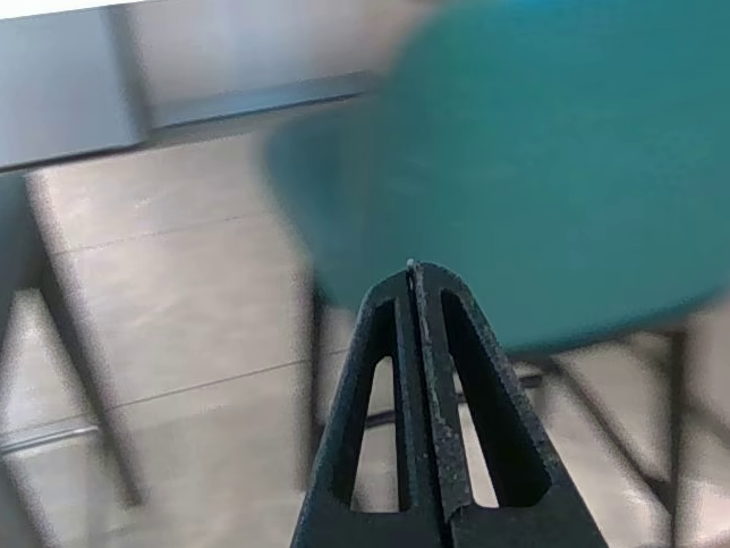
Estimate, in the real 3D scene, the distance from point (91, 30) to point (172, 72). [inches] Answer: I'd say 11.2in.
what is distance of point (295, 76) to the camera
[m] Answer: The depth is 2.402m.
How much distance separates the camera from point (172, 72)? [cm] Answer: I'd estimate 227.4cm.
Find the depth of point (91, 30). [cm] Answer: Depth: 205.0cm.
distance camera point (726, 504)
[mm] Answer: It's 1106mm away.
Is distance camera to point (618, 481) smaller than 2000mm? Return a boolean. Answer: true
